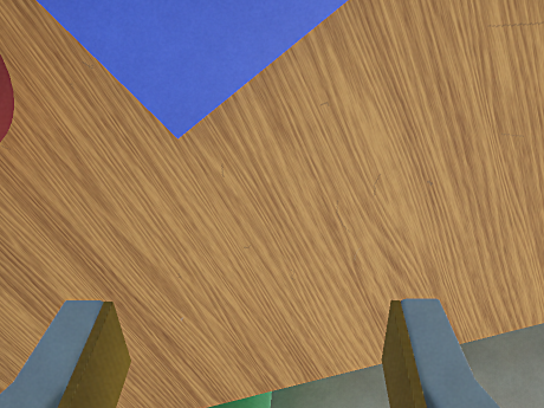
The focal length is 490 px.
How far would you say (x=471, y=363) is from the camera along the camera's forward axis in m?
0.562

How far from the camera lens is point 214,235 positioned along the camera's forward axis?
0.279 meters

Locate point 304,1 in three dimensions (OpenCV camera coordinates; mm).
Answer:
(13, -83, 198)

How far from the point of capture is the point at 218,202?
0.266 metres

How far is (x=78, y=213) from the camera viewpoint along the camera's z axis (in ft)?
0.909

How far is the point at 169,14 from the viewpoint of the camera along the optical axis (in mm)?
206

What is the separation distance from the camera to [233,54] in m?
0.213

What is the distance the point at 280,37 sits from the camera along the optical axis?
207mm

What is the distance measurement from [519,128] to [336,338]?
17.3cm

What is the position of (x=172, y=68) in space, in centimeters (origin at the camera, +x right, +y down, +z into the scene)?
(-4.4, -6.0, 21.8)

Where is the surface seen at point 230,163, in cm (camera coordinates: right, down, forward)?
(-2.1, -2.1, 25.2)

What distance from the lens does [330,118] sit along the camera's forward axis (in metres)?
0.233

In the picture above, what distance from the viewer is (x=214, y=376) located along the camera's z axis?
13.78 inches
